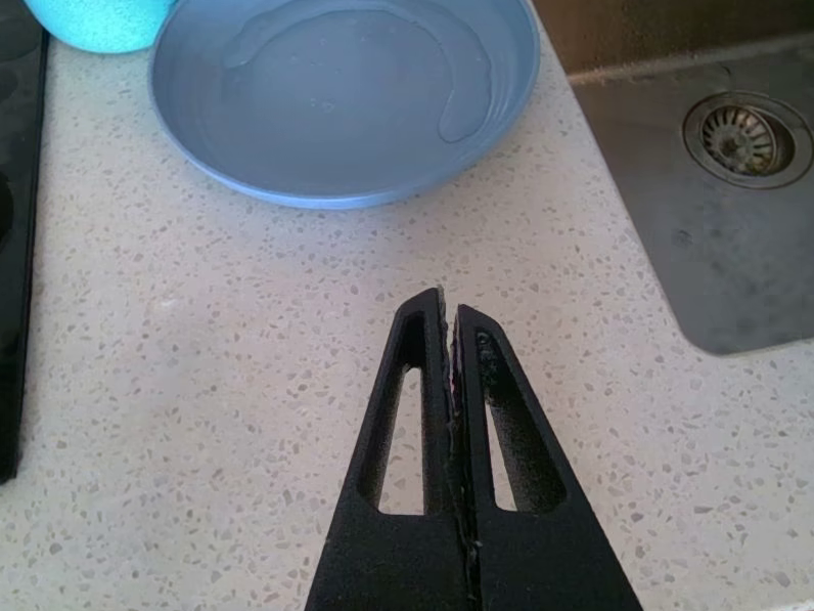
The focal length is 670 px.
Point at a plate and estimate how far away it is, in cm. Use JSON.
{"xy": [347, 81], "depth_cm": 38.3}
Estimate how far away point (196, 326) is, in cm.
30.6
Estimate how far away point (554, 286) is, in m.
0.305
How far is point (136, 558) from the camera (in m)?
0.261
